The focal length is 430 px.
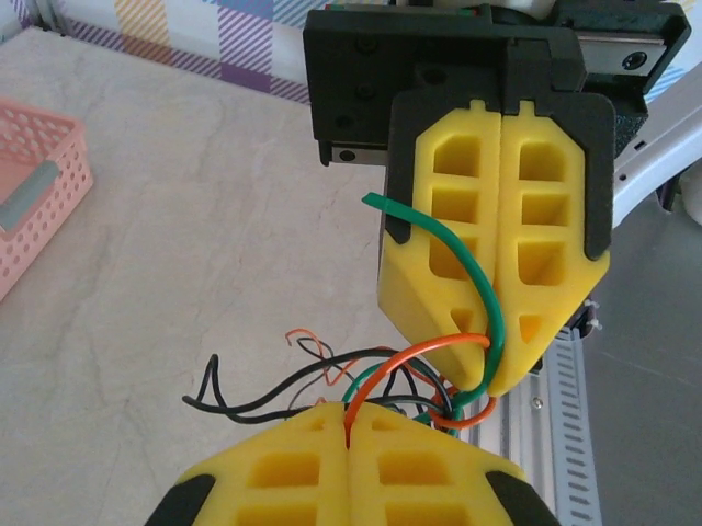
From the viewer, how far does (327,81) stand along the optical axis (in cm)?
12.3

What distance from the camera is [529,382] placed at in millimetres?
435

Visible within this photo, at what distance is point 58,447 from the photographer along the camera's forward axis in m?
0.333

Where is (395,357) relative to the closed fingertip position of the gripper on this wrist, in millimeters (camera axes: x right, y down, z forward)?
(9, -16, -6)

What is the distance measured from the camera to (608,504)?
37.8 cm

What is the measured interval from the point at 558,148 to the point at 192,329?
0.378m

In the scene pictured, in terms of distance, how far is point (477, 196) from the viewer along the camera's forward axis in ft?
0.321

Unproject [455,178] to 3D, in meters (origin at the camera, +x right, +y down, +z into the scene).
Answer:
(0.025, -0.020, 0.098)

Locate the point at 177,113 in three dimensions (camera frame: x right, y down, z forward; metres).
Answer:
(-0.233, -0.210, 0.595)

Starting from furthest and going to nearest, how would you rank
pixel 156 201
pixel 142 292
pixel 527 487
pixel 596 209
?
pixel 156 201 → pixel 142 292 → pixel 596 209 → pixel 527 487

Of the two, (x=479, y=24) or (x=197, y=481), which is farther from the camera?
(x=479, y=24)

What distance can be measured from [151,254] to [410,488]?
17.61 inches

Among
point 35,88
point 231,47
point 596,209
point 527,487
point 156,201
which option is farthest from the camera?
point 231,47

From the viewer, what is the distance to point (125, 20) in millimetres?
696

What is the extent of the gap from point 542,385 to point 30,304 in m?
0.504

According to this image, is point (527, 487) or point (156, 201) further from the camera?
point (156, 201)

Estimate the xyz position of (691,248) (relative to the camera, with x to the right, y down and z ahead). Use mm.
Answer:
(490, -23, 602)

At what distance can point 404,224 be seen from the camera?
97 millimetres

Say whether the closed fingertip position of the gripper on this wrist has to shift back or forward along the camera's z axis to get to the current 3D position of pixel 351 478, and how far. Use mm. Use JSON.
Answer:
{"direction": "back", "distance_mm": 30}

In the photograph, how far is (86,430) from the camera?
13.52 inches

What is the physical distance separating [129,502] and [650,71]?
395 millimetres

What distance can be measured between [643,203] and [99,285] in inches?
29.18

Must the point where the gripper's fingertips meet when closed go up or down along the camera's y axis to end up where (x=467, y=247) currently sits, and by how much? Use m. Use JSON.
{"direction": "up", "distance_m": 0.039}

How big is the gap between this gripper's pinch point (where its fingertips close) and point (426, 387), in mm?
340

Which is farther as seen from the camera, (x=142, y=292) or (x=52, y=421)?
(x=142, y=292)

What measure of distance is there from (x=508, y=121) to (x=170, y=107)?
60.2cm

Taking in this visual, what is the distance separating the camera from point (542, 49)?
105 mm
